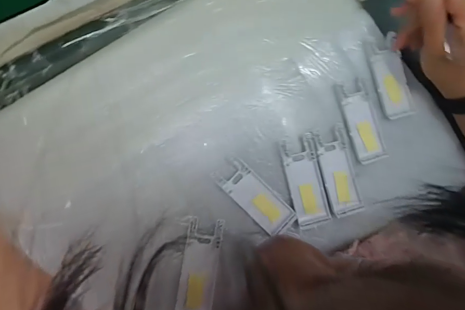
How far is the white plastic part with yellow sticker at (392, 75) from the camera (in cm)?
38.6
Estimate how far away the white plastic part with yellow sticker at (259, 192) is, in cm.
35.7
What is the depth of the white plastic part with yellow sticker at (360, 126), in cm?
38.1
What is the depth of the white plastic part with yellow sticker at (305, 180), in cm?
36.1
